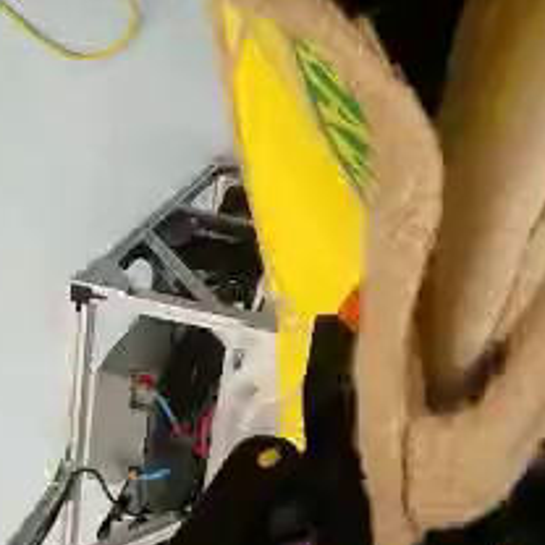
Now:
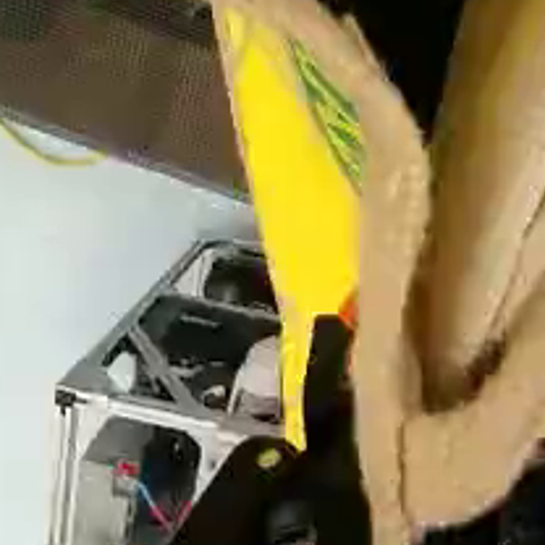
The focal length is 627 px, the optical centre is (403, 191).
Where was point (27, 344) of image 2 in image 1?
[44, 255]
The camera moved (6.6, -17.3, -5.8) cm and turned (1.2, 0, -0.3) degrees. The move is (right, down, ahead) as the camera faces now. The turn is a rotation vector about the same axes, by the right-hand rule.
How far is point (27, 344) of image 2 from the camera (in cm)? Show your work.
Match in image 1: (44, 255)
Lens distortion: small
Corrected for the turn = (44, 255) rotated by (-1.2, 0, 0.3) degrees = (43, 266)
Parallax in y = 266 - 344 = -78 px
Pixels from centre = 266 - 191 = 75 px
Depth = (focal length * move down - pixels from centre * move ahead) / parallax = (627 * (-17.3) - 75 * (-5.8)) / (-78) = (-10847.1 - (-435)) / (-78) = -10412.1 / (-78) = 133.5 cm
